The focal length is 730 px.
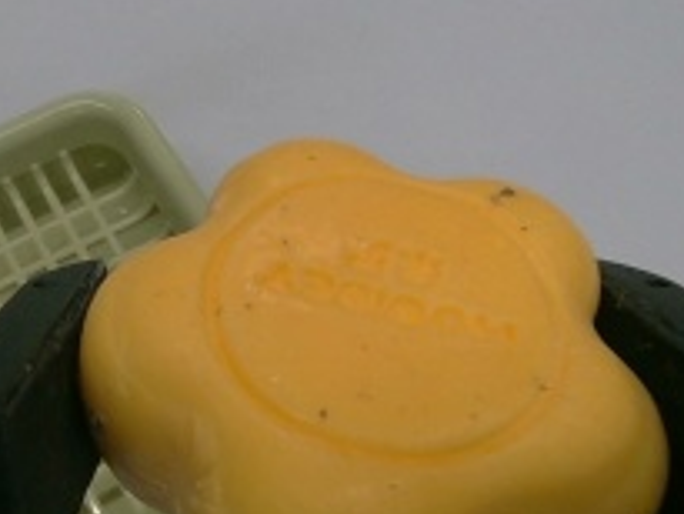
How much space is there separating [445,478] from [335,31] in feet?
0.72

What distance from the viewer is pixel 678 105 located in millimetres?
259

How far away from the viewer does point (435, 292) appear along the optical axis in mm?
75

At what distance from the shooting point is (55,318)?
0.08 metres

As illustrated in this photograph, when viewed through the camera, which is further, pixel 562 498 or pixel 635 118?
pixel 635 118

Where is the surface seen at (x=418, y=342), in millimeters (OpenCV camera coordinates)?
(7, 8, 72)

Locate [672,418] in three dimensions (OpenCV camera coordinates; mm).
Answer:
(34, 17, 80)

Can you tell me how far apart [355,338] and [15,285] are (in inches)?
5.72

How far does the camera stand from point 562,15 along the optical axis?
27.3 centimetres

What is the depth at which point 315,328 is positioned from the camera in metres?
0.07

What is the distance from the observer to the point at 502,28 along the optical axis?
267mm

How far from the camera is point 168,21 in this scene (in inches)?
10.01

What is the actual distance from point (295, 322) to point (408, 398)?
0.01 m

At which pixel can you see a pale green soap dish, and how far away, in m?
[25, 248], 0.191 m

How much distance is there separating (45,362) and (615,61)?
0.24m

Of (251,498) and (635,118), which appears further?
(635,118)

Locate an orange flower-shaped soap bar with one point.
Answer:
[375, 405]

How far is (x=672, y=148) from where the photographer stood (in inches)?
9.83

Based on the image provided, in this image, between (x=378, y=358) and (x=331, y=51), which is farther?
(x=331, y=51)
